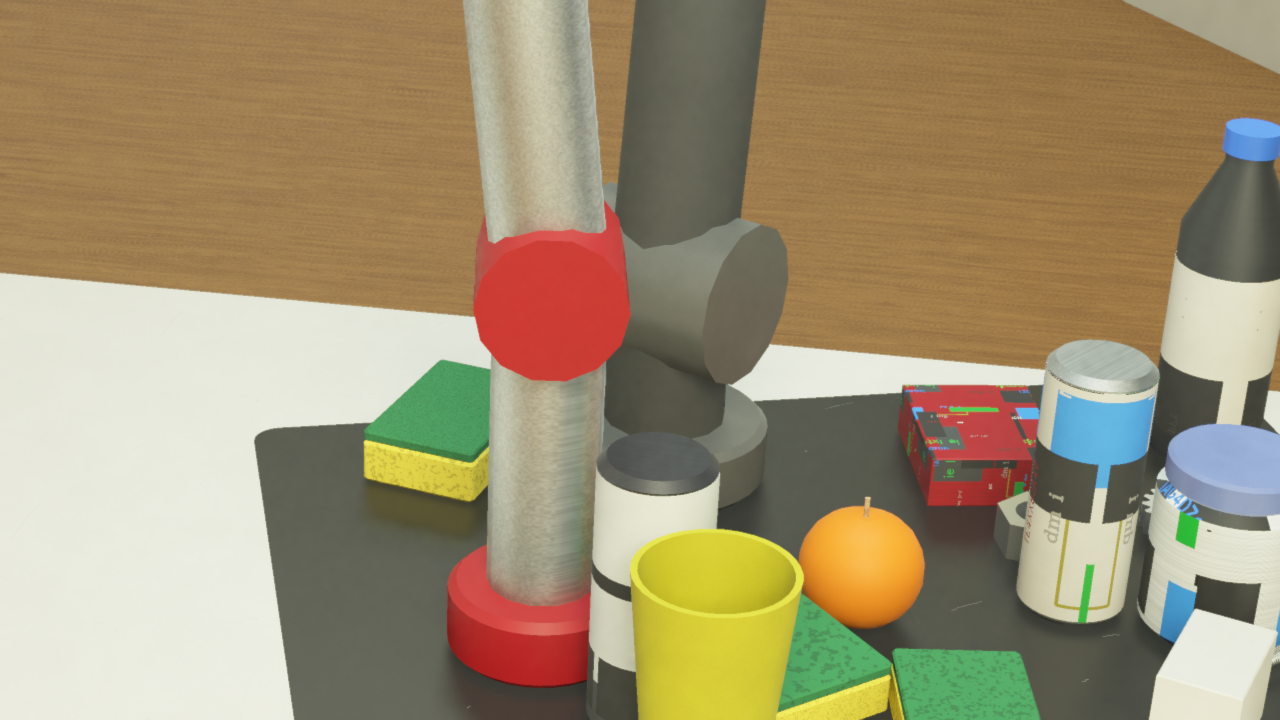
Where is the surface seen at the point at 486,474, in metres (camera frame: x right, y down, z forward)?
(-0.081, 0.061, 1.243)

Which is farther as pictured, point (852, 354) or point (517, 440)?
point (852, 354)

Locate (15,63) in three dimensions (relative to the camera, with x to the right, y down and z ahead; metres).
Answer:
(-1.195, -0.568, 4.495)

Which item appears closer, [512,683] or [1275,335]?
[512,683]

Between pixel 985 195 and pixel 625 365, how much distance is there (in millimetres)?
2952

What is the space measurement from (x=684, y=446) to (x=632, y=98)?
0.238 meters

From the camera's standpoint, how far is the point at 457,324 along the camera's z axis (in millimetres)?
1435

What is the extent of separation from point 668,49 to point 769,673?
13.62 inches

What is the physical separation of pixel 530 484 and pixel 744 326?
204mm

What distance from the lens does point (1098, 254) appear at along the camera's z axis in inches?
152.61

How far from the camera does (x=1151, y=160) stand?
429.5 centimetres

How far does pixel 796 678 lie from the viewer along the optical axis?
1048mm

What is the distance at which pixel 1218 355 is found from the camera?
1276 millimetres

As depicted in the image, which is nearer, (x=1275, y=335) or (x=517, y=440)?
(x=517, y=440)

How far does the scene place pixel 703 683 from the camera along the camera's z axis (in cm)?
94.5

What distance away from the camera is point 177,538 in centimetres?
118.7

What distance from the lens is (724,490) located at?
4.033ft
